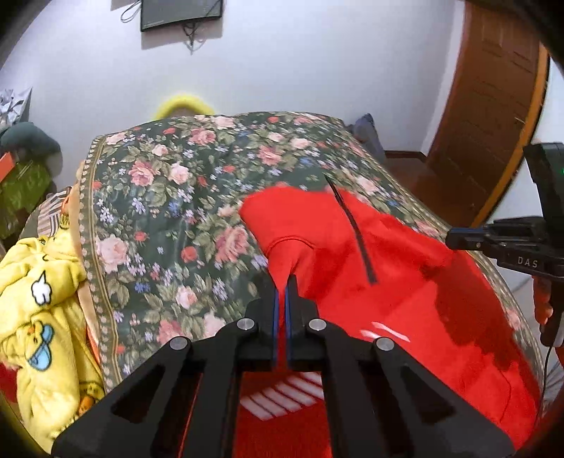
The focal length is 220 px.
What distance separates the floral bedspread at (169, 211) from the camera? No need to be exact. Approx. 32 centimeters
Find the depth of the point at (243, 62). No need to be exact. Approx. 86 centimeters
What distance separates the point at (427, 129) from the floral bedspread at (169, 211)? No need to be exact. Approx. 221 centimeters
